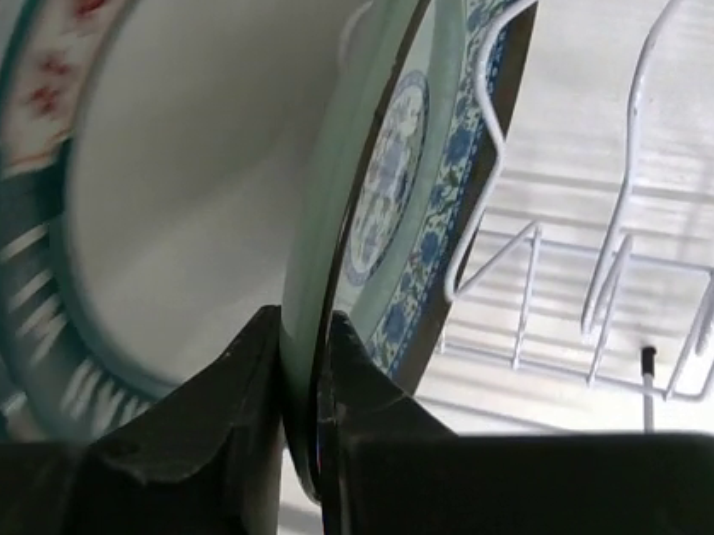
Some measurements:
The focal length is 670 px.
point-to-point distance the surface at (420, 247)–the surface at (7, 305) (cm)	12.5
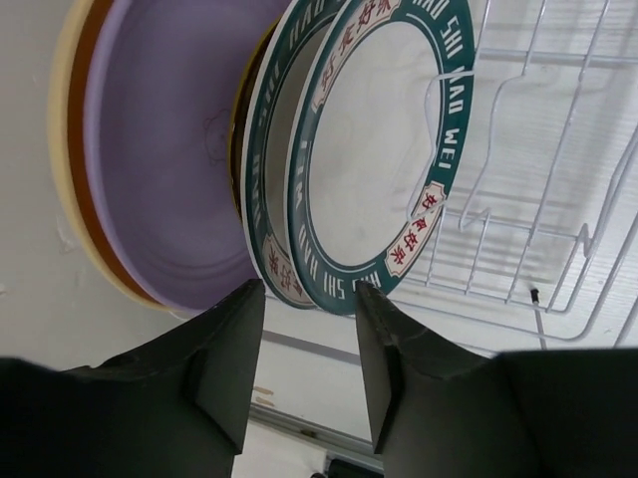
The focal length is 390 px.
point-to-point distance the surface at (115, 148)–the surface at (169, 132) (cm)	4.0
